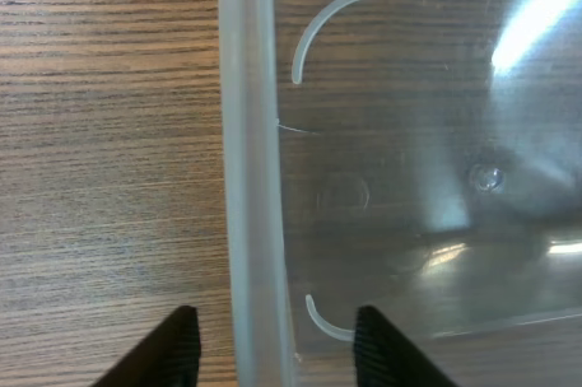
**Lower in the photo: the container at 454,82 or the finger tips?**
the finger tips

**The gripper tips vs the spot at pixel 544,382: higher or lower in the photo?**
higher

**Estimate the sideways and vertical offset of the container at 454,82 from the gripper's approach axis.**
64 millimeters right and 38 millimeters up

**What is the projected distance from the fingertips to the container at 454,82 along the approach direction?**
around 79 millimeters

